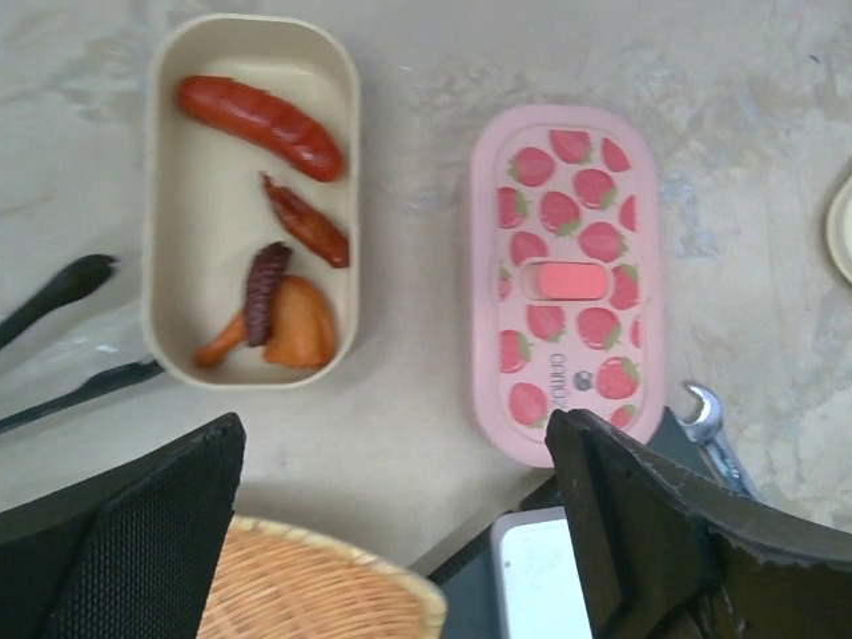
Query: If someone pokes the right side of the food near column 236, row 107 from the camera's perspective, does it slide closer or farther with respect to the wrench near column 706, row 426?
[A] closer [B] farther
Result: [B] farther
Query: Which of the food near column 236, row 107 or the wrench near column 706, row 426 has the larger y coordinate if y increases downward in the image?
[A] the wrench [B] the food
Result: [A] the wrench
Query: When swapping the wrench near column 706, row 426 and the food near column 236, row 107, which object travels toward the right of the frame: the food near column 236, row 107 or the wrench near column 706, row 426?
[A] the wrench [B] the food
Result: [B] the food
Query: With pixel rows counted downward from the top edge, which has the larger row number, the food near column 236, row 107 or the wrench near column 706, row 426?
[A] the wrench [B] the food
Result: [A] the wrench
